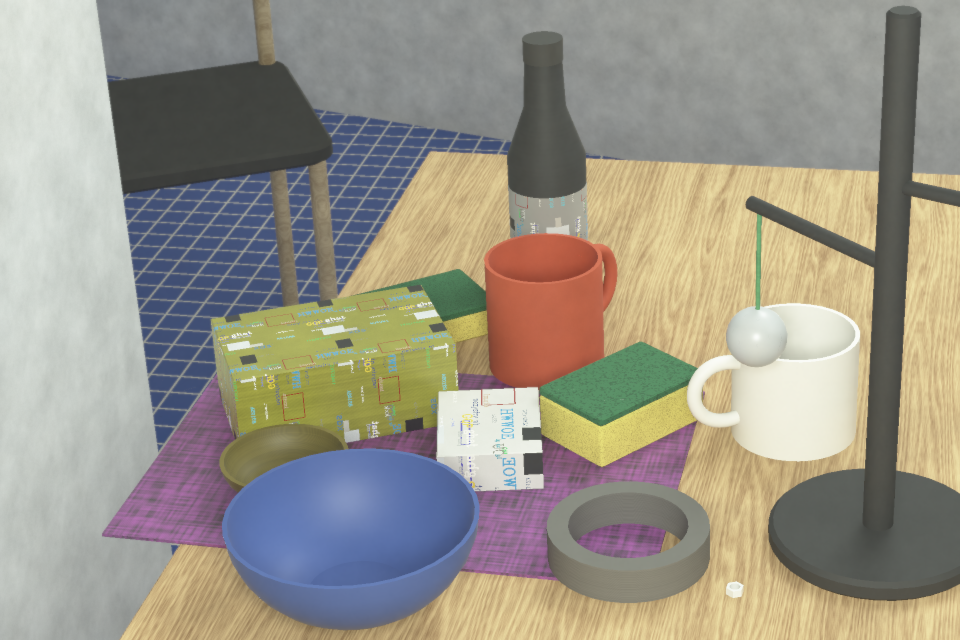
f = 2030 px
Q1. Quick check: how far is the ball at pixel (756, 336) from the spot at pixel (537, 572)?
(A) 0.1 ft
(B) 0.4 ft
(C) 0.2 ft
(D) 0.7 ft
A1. (D)

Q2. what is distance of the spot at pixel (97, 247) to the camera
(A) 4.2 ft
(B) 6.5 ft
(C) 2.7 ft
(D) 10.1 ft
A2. (B)

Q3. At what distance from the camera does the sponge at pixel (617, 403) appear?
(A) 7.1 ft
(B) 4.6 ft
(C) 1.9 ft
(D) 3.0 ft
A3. (B)

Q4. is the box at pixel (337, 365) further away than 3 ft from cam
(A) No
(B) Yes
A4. (B)

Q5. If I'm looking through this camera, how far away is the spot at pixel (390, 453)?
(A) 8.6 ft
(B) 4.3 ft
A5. (B)

